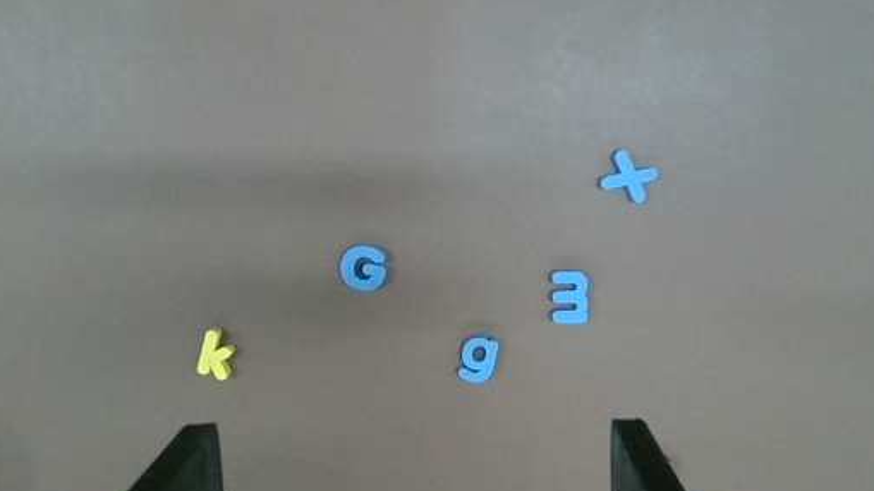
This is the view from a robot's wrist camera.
Query: left or right: which way does the small blue letter near (363, 268) go to reach the blue cross-shaped letter near (625, 177)? Format: JSON
Result: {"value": "right"}
Query: is the small blue letter near (363, 268) down or up from the blue cross-shaped letter near (625, 177) in the photo? one word answer
Format: JSON
Result: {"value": "down"}
Query: If the gripper moves 46 centimeters forward, will its fingertips overshoot the blue cross-shaped letter near (625, 177)? Format: JSON
Result: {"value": true}
